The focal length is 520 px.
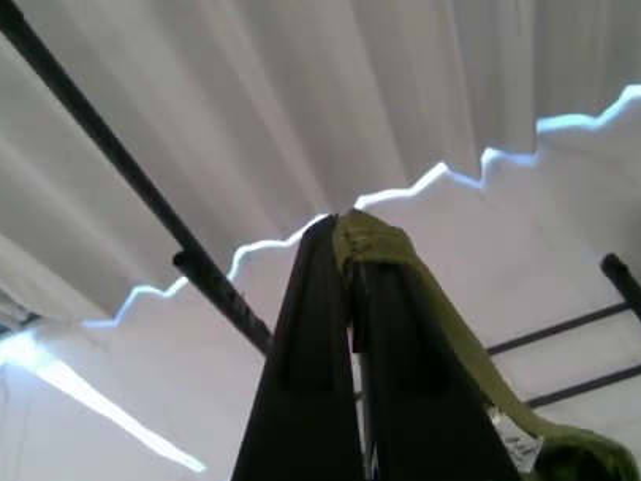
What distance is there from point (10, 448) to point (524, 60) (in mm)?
1787

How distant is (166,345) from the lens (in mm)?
1520

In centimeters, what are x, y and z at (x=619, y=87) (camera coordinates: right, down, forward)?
(84.2, -43.0, 147.8)

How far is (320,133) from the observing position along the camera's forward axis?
4.448 ft

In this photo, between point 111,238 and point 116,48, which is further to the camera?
point 111,238

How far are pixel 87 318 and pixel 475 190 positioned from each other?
127.7 centimetres

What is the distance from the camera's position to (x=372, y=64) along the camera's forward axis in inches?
48.49

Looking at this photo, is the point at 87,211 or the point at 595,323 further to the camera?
the point at 87,211

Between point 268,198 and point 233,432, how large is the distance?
64.4cm

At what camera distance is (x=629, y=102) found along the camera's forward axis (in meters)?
1.517

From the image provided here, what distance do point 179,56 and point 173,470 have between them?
1.007 metres

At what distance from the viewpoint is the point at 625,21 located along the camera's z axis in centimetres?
130.9

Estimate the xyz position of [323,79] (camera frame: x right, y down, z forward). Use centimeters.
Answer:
(0.8, -38.7, 124.6)

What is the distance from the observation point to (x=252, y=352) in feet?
4.654

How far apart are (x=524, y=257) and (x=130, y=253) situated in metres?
1.111

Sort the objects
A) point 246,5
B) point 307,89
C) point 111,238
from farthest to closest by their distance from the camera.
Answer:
point 111,238 → point 307,89 → point 246,5

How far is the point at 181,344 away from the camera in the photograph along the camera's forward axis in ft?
4.955

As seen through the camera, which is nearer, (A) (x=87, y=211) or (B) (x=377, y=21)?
(B) (x=377, y=21)

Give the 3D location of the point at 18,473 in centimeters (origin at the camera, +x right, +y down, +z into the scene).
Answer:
(-86.4, 66.9, 141.4)

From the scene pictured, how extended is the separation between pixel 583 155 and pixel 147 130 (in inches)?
46.40

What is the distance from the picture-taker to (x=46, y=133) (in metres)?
1.170

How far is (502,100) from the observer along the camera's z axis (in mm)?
1391

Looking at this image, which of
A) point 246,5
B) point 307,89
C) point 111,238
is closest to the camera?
point 246,5
